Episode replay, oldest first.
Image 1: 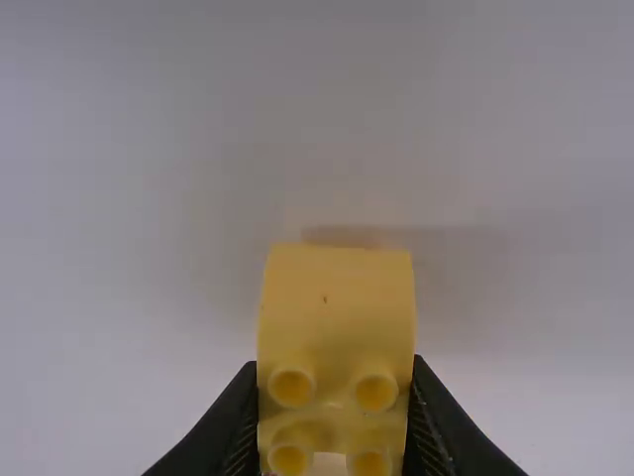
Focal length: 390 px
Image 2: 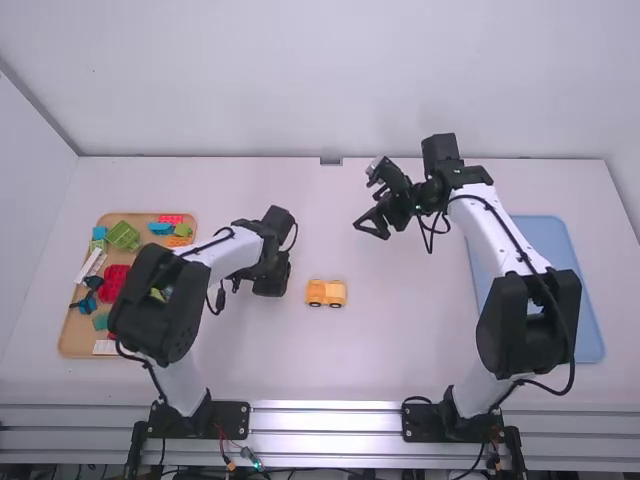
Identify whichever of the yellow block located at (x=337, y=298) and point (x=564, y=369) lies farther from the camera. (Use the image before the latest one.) Point (x=564, y=369).
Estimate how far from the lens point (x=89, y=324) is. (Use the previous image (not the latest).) 11.6 cm.
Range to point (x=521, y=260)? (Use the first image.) 10.4 cm.
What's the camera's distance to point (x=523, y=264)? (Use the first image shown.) 10.5 cm.
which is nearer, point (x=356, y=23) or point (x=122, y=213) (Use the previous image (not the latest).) Point (x=356, y=23).
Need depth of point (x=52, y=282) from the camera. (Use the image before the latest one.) 10.8 cm.
